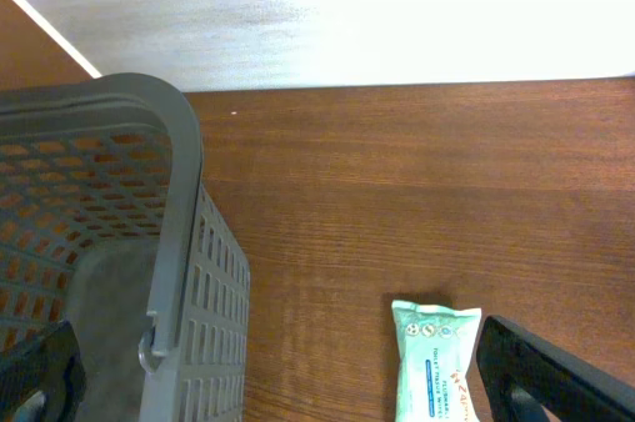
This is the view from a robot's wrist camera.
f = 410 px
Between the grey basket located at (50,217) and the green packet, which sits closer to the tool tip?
The green packet

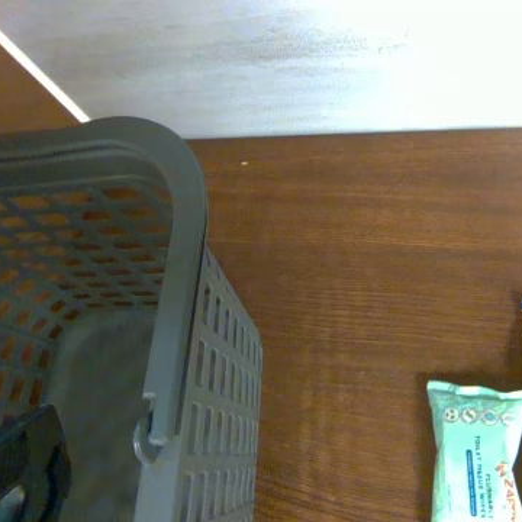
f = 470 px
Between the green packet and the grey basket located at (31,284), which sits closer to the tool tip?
The green packet

